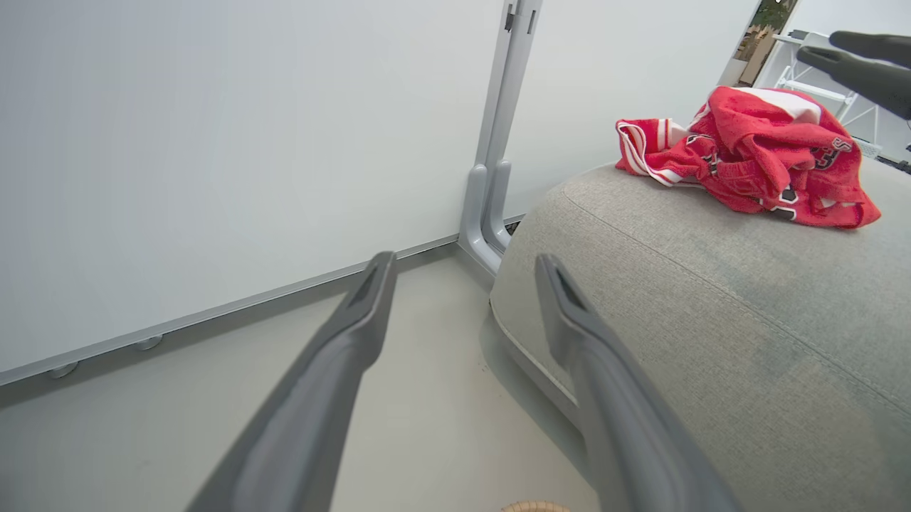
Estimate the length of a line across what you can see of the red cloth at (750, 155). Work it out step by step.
Real size: about 13.0 cm
Endpoints: (740, 211), (763, 89)
Size in pixels = sqrt((763 - 740)^2 + (211 - 89)^2) = 124 px
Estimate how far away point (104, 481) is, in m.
0.349
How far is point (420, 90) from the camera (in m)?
0.490
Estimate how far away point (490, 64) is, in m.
0.539
